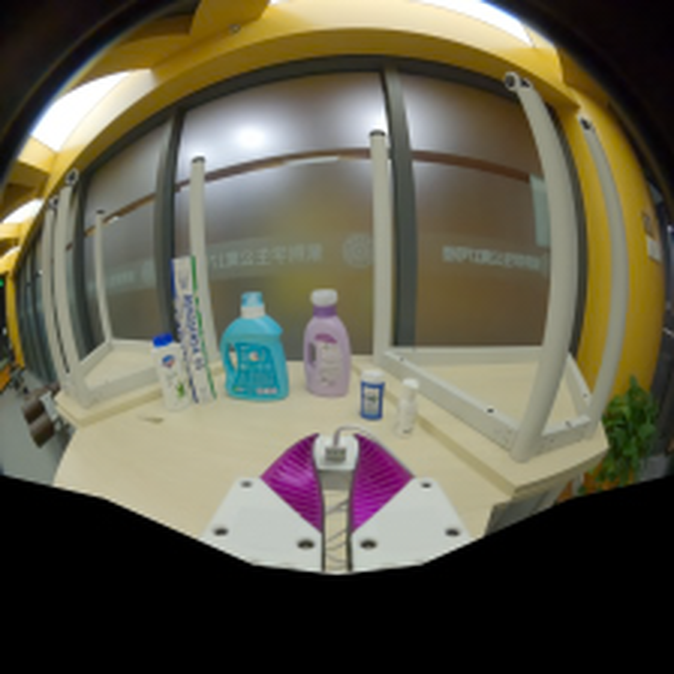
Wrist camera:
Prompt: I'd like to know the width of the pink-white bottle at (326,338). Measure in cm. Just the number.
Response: 10.7

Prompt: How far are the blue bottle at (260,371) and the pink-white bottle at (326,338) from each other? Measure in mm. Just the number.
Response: 189

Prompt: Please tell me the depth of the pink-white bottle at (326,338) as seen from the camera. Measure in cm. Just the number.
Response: 63.9

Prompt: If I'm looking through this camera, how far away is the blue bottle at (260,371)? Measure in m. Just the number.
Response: 0.645

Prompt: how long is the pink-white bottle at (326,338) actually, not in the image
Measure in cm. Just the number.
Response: 27.0

